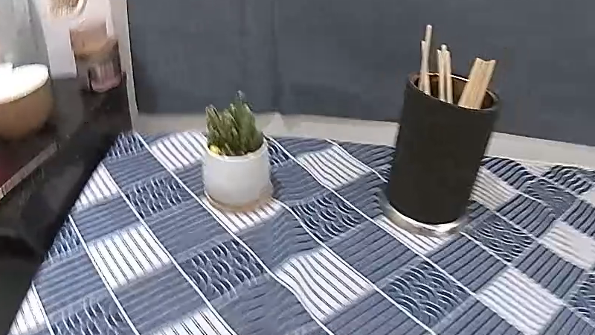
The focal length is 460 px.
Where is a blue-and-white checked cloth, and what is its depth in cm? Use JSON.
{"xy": [361, 305], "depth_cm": 43.2}
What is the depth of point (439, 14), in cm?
60.2
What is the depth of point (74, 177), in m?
0.490
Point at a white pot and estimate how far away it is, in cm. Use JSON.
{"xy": [236, 164], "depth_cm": 46.6}
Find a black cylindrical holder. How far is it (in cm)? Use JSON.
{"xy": [441, 160], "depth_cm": 47.3}
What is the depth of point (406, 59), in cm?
64.6
